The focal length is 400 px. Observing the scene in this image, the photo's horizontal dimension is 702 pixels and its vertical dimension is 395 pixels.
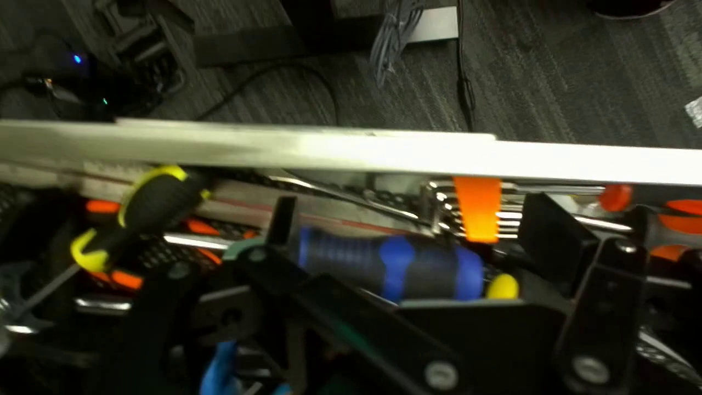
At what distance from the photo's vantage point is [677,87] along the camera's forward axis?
1.008 metres

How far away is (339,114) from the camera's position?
1113mm

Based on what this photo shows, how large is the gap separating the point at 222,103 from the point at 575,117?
0.950 m

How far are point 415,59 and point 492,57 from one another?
0.646ft

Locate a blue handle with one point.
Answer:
(395, 263)

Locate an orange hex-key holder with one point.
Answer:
(477, 210)

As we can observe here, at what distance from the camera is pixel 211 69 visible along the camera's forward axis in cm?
114.8

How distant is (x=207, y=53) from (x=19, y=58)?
1.886 feet

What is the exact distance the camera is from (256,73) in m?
1.131

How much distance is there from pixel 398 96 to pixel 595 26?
1.709 ft

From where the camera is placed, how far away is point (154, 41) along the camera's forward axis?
1.111 metres

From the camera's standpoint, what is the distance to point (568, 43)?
102.9cm

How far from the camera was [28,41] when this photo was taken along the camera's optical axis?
1.178 meters

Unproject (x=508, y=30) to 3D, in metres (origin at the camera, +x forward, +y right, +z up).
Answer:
(1.044, 0.404, 0.436)

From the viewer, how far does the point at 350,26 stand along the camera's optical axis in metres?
1.060

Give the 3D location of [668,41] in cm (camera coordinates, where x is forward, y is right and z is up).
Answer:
(100.4, 78.8, 39.2)
